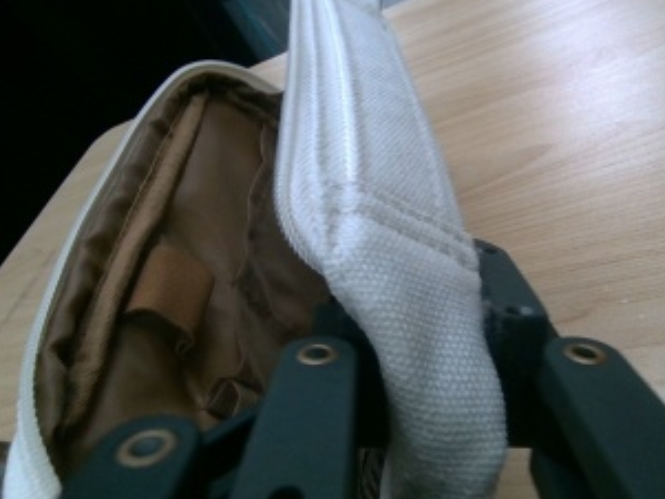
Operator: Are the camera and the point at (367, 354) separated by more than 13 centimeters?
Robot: no
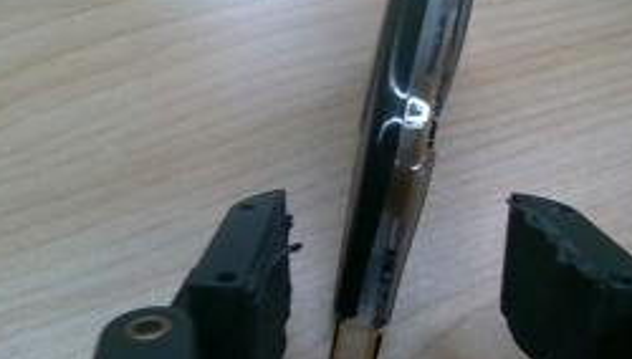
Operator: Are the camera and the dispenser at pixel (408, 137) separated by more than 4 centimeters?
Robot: yes
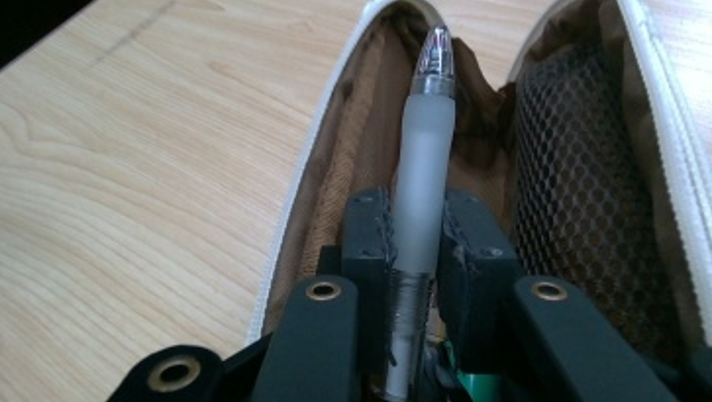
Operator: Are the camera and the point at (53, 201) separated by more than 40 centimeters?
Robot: no
